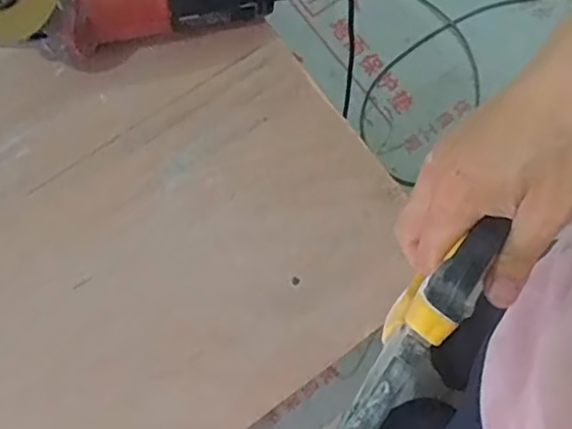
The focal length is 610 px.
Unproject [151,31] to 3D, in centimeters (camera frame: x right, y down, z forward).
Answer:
(-12.8, -17.4, 58.4)

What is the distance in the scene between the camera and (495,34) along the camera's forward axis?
55.52 inches

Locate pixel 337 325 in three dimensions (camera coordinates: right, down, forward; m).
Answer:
(0.046, 0.100, 0.555)

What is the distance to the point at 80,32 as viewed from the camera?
560mm

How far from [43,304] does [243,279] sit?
7.29 inches

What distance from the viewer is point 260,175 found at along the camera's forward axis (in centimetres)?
58.0

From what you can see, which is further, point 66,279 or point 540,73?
point 66,279

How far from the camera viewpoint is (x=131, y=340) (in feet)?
1.848

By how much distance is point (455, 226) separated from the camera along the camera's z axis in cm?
30.9

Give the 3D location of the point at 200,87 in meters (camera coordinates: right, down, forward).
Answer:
(-0.083, -0.124, 0.596)

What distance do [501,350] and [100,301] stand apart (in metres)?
0.350

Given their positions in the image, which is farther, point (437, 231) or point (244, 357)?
point (244, 357)

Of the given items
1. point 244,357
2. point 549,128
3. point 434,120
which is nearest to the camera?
point 549,128

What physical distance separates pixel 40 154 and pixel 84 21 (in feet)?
0.434

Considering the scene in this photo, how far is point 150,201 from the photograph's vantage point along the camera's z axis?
57.9 cm

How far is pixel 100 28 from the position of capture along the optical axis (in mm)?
564

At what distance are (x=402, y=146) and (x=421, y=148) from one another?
41 mm

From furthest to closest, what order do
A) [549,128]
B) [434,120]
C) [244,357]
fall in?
[434,120]
[244,357]
[549,128]

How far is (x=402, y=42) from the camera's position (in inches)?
55.41

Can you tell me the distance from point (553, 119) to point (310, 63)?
115.8 centimetres

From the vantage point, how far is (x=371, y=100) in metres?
1.381

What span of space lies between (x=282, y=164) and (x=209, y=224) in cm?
8.9
